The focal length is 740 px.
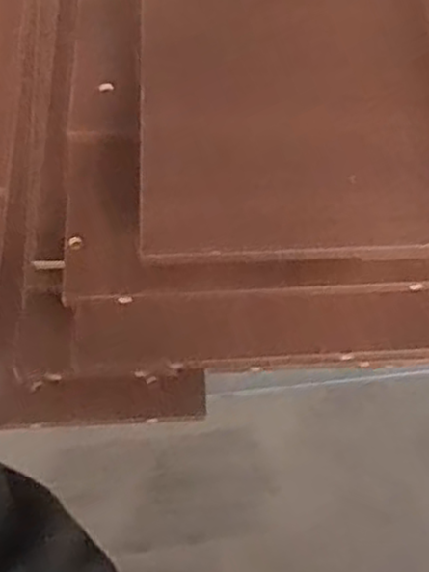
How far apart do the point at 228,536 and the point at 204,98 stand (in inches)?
39.23

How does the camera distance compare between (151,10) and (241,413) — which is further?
(241,413)

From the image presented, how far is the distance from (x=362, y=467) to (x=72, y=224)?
96.5 centimetres

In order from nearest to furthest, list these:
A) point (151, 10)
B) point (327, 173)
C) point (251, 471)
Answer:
point (327, 173)
point (151, 10)
point (251, 471)

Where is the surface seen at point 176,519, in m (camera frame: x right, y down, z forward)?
(-0.068, 0.423, 1.450)

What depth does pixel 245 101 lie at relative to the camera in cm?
64.9

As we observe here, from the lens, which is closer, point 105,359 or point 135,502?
point 105,359

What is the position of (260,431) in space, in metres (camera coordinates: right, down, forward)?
(0.090, 0.273, 1.475)

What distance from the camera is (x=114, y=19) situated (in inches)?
27.48

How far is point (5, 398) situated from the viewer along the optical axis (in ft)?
2.382

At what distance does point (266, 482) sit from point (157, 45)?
99.0 cm

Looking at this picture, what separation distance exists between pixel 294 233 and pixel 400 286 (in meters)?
0.116

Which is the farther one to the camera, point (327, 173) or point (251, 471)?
point (251, 471)

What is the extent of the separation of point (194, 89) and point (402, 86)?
0.623 ft

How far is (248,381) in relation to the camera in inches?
50.60

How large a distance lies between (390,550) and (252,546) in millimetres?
246

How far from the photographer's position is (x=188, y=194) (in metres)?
0.602

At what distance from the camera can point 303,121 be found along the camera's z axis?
64.1cm

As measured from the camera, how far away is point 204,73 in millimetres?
658

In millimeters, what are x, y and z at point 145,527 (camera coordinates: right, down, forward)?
(-127, 436, 1451)

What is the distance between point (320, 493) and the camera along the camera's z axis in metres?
1.431

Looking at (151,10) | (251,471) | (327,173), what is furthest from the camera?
(251,471)

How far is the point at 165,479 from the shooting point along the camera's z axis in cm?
146.9
